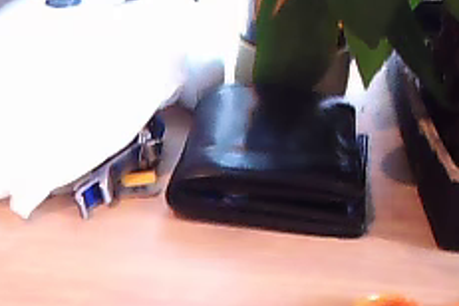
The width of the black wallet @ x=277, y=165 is 8.6 centimeters.
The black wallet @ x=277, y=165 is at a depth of 43.1 centimeters.
